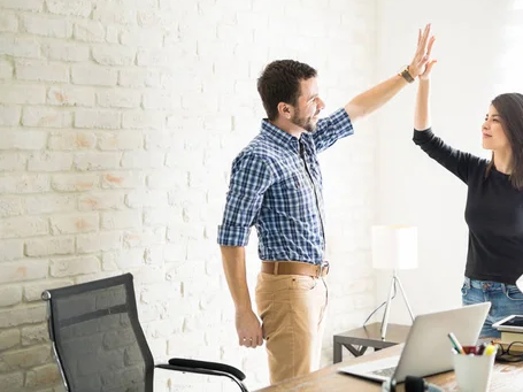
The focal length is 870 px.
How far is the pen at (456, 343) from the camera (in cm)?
231.8
